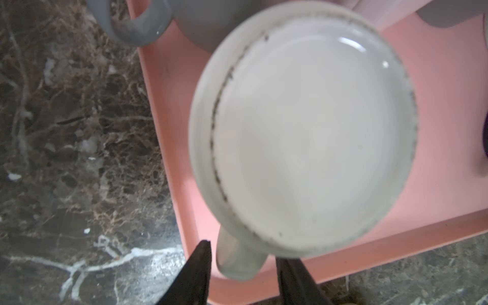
<question>To slide the pink tray located at [438, 214] to the nearest side edge of the photo, which way should it move, right or left?
A. right
B. left</question>
<answer>A</answer>
<question>Would the white mug located at [317, 93] need a longer hook than the handle located at [138, 32] to pull it in to the camera?
A. yes
B. no</question>
<answer>B</answer>
<question>Drawing a vertical line through the white mug located at [317, 93], how many of the handle located at [138, 32] and the white mug located at [317, 93] lie strictly to its right in the picture: none or one?
A. one
B. none</question>
<answer>B</answer>
<question>If a finger tracing straight across the picture must touch the white mug located at [317, 93] before the handle located at [138, 32], does it start from the right or left?
A. left
B. right</question>
<answer>B</answer>
<question>If a point cloud filter discards everything beyond a cutoff distance, which of the handle located at [138, 32] or the white mug located at [317, 93] could survive while the other is cut?
A. the handle
B. the white mug</question>
<answer>B</answer>
